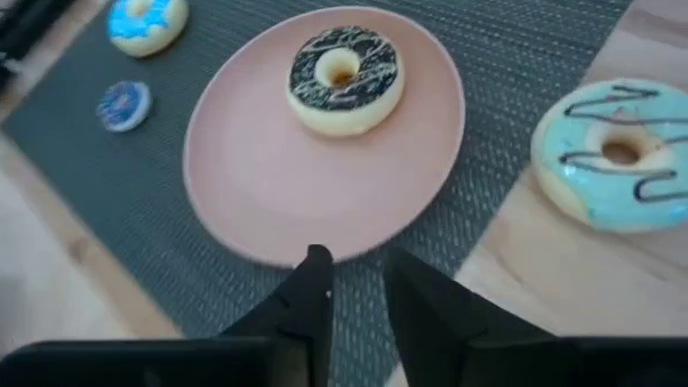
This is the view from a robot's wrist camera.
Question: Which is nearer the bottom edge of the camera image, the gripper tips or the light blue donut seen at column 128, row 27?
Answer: The gripper tips.

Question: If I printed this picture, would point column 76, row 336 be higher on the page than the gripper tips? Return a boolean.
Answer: False.

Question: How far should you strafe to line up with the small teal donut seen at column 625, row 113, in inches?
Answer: 5.7 inches right.

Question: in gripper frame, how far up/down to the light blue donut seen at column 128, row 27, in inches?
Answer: 3.3 inches up.

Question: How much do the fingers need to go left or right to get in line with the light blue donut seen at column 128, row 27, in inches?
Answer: 8.0 inches left.

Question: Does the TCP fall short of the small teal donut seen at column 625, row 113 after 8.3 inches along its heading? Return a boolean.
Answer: False

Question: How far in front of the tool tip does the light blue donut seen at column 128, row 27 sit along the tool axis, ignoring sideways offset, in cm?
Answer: 30.2 centimetres.

